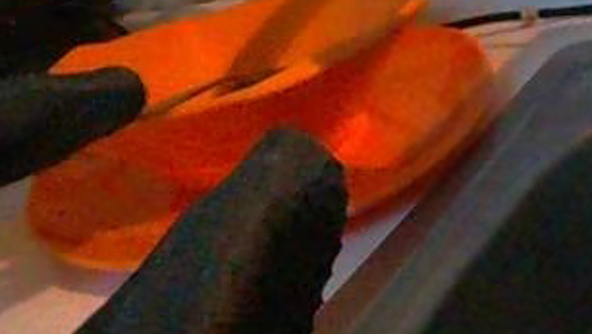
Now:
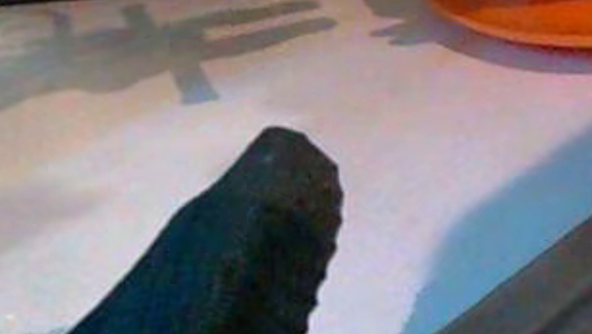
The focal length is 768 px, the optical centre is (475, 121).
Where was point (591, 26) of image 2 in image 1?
hidden
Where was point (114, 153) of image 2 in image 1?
out of view
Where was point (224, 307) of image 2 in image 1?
on the gripper
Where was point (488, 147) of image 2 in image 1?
out of view
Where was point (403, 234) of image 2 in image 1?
out of view
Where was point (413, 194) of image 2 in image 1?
out of view
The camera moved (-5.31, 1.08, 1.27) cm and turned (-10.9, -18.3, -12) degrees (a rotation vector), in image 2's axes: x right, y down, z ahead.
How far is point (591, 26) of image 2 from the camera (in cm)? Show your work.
In image 1: hidden, so can't triangulate
Depth by eye ≈ 30.3 cm
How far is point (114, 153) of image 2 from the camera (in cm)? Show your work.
In image 1: out of view, so can't triangulate
Depth by eye ≈ 30.5 cm
